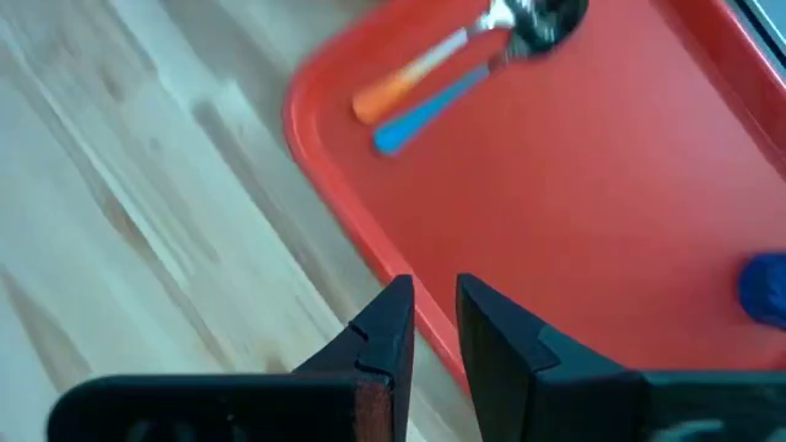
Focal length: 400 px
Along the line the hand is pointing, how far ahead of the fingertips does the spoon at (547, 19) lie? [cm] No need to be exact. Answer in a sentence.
The forward distance from the fingertips along the approach axis to the spoon at (547, 19) is 26 cm.
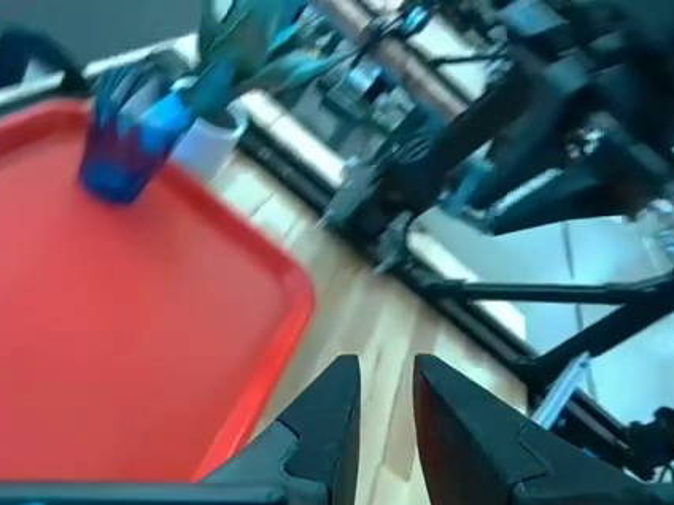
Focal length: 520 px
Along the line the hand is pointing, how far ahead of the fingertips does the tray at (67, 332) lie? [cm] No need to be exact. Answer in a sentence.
The forward distance from the fingertips along the approach axis to the tray at (67, 332) is 29 cm.
